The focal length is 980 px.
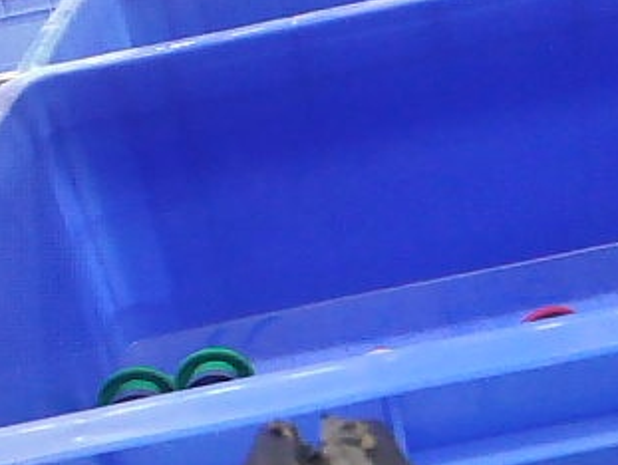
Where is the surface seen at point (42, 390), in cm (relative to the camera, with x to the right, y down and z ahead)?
(-10.6, 6.3, 39.1)

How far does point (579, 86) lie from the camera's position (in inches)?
19.75

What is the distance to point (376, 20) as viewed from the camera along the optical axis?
479 millimetres

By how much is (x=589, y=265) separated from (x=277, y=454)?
1.511 feet

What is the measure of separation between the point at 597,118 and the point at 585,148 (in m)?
0.017

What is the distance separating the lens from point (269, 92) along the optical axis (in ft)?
1.604

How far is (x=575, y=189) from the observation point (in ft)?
1.726

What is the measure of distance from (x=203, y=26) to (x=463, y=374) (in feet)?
2.063

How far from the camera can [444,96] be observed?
19.59 inches

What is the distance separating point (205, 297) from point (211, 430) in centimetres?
33.6

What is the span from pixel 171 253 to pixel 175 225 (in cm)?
1.6

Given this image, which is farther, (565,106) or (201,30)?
(201,30)

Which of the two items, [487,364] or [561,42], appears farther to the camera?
[561,42]

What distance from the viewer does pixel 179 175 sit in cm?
50.3

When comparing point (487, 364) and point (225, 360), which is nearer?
point (487, 364)

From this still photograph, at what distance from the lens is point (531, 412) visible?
8.32 inches

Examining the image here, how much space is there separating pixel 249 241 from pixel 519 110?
156mm

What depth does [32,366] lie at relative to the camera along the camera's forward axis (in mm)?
386

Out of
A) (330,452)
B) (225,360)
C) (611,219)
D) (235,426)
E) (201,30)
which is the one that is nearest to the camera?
(330,452)

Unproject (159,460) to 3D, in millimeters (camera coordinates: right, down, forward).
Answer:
(-32, 48, 207)

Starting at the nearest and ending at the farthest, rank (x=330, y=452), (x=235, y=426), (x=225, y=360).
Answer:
(x=330, y=452) → (x=235, y=426) → (x=225, y=360)

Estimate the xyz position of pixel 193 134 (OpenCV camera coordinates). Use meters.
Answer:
(-0.058, -0.049, 0.494)

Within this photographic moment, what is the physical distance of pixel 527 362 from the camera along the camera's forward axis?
19.9 centimetres
